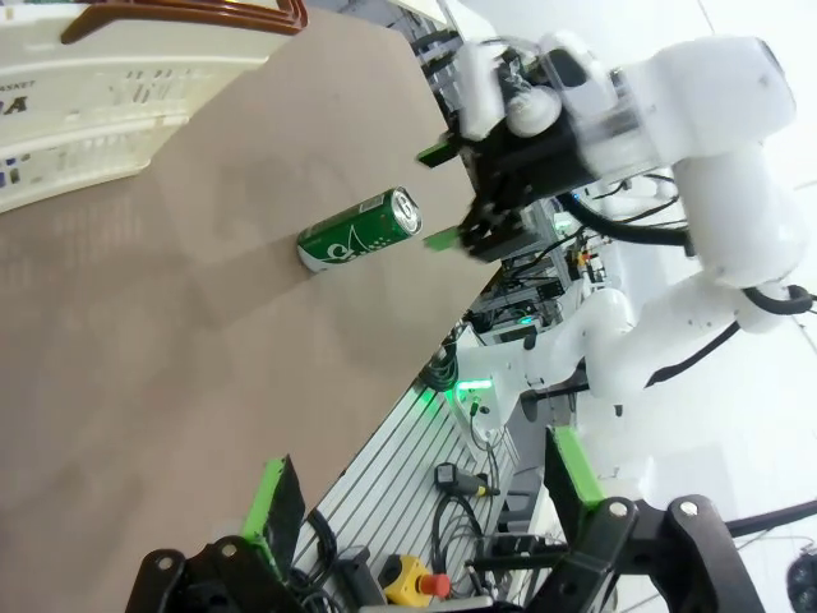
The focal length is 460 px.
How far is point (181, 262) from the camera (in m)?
0.363
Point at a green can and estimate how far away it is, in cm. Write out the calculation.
Position in the image: (384, 220)
Edges: (348, 209), (367, 252)
Size in the image = sqrt((367 - 348)^2 + (252 - 209)^2) = 47 px
Real size: about 4.7 cm
Depth = focal length * real size / size in the image = 460 * 4.7 / 47 = 46.0 cm
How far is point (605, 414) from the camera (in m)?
3.299
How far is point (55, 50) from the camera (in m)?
0.127
